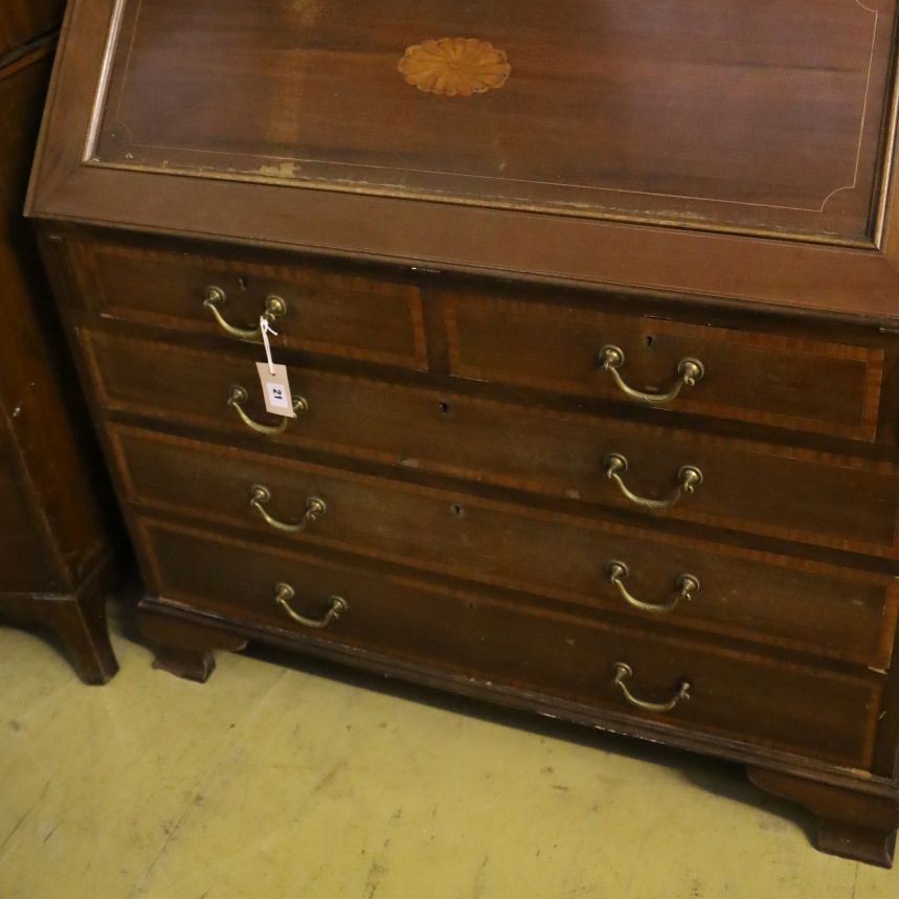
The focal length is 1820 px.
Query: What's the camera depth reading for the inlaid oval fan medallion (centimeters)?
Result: 202 cm.
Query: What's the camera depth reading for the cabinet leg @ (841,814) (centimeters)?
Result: 219 cm.
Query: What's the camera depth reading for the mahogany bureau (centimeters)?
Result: 194 cm.
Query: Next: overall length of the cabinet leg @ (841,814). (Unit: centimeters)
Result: 19 cm.
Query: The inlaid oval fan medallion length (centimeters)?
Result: 13 cm.
